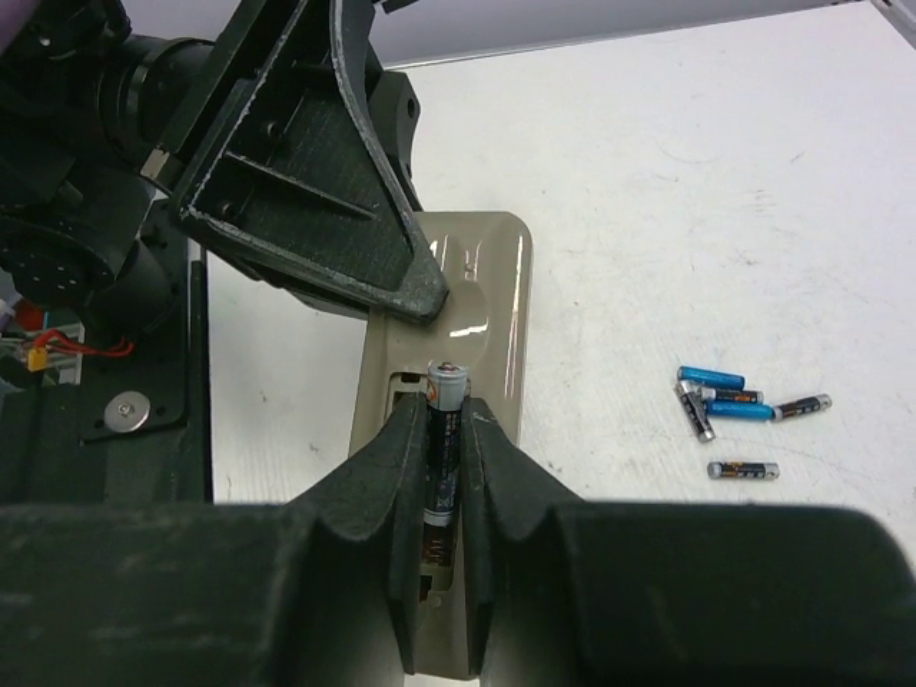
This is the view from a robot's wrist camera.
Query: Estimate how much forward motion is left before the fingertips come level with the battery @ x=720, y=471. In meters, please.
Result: I'd say 0.084 m.
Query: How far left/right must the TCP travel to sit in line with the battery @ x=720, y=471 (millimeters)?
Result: From here, 171 mm right.
